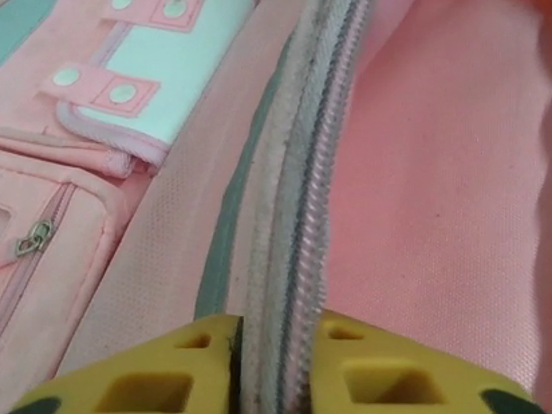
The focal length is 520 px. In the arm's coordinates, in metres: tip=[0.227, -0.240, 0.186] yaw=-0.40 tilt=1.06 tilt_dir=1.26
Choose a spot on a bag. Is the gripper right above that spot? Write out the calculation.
Bag: pixel (457, 117)
Spot straight below the gripper: (264, 331)
Offset right in the picture ≈ 0.056 m
Offset up in the picture ≈ 0.078 m
Picture right, in the arm's axes = (cos(yaw), sin(yaw)) = (cos(-0.40), sin(-0.40)) = (0.921, -0.389)
Picture up, in the arm's axes = (-sin(yaw), cos(yaw)) = (0.389, 0.921)
Move = offset right × picture right + offset up × picture up = 0.056 × (0.921, -0.389) + 0.078 × (0.389, 0.921) = (0.082, 0.050) m
Goal = tip + move = (0.227, -0.240) + (0.082, 0.050) = (0.309, -0.190) m
Distance to move = √(0.082² + 0.050²) = 0.096 m
Lined up (within 0.02 m)? 0.096 ≥ 0.02, so no
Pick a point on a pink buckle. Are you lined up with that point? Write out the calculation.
Pink buckle: pixel (150, 7)
Spot straight below the gripper: (264, 331)
Offset right in the picture ≈ -0.072 m
Offset up in the picture ≈ 0.186 m
Picture right, in the arm's axes = (cos(yaw), sin(yaw)) = (cos(-0.40), sin(-0.40)) = (0.921, -0.389)
Picture up, in the arm's axes = (-sin(yaw), cos(yaw)) = (0.389, 0.921)
Move = offset right × picture right + offset up × picture up = -0.072 × (0.921, -0.389) + 0.186 × (0.389, 0.921) = (0.006, 0.199) m
Goal = tip + move = (0.227, -0.240) + (0.006, 0.199) = (0.233, -0.041) m
Distance to move = √(0.006² + 0.199²) = 0.199 m
Lined up (within 0.02 m)? 0.199 ≥ 0.02, so no
